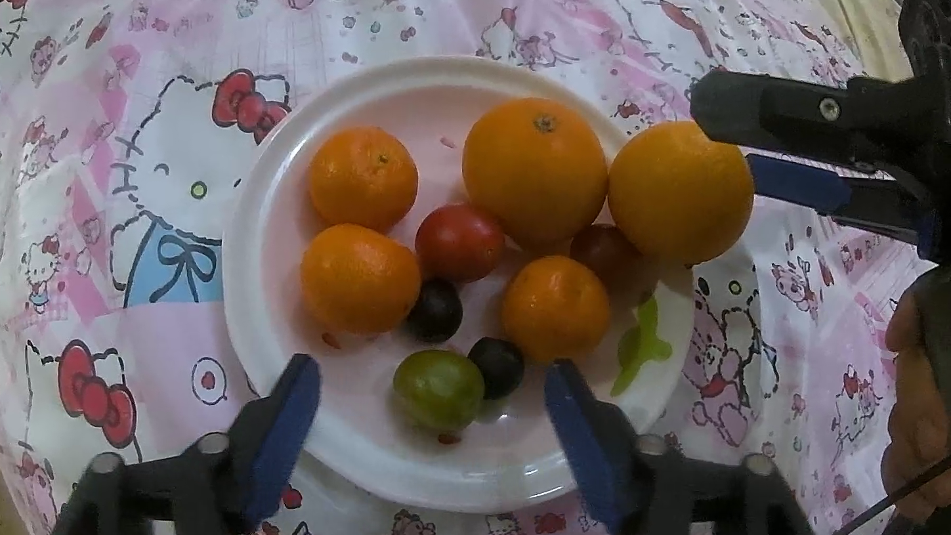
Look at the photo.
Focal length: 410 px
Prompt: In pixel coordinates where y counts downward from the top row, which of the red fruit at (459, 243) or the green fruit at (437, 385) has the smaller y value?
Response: the red fruit

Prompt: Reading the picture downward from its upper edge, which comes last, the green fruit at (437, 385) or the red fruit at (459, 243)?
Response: the green fruit

